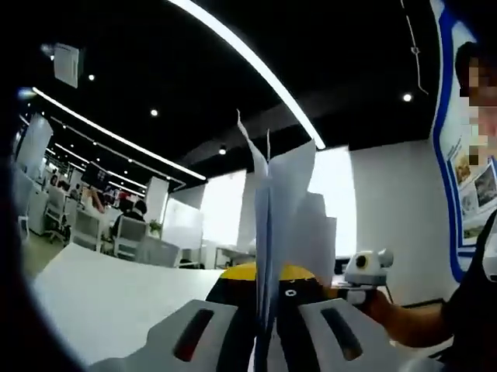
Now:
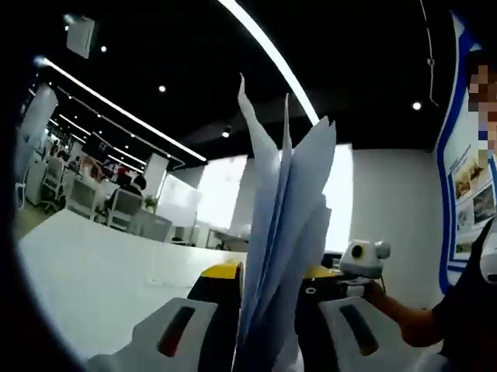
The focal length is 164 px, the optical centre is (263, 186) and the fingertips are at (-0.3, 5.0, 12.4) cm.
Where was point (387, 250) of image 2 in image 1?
[390, 259]
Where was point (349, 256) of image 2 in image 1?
[354, 267]
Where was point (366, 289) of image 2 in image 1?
[367, 295]
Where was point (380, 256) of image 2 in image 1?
[384, 265]
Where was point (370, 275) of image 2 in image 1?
[374, 283]
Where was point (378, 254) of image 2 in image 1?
[381, 263]
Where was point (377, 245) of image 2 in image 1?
[380, 254]
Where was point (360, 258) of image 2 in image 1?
[364, 268]
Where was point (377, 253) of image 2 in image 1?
[381, 262]
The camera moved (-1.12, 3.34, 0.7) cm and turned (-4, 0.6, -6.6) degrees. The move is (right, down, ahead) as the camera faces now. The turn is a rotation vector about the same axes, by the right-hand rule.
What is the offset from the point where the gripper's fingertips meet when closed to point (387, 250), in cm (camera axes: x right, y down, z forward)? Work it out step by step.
In image 1: (390, 259)
Lens distortion: large, but it mostly cancels out here
With the camera's turn undone = (390, 259) rotated by (4, -0.6, 6.6) degrees = (375, 259)
Shift in x = 375 - 387 = -12 px
Pixels from centre = 375 - 263 = 112 px
Depth = (focal length · move right - pixels from centre · move ahead) / shift = (164 · (-1.12) - 112 · 0.7) / (-12) = (-183.68 - 78.4) / (-12) = -262.08 / (-12) = 21.8 cm
Right of the camera ≈ 22.8 cm
Down from the camera ≈ 11.8 cm
Offset = (right, down, depth) - fingertips = (22.8, 11.8, 21.8) - (-0.3, 5.0, 12.4) = (23.1, 6.8, 9.4) cm
Would the fingertips close on that exact spot? no
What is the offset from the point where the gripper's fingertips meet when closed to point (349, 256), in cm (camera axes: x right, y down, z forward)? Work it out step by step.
In image 1: (354, 267)
Lens distortion: too large to triangulate
Depth by eye ≈ 24.3 cm
Right of the camera ≈ 15.4 cm
Down from the camera ≈ 12.6 cm
Offset = (right, down, depth) - fingertips = (15.4, 12.6, 24.3) - (-0.3, 5.0, 12.4) = (15.7, 7.6, 11.9) cm
Would the fingertips close on that exact spot? no
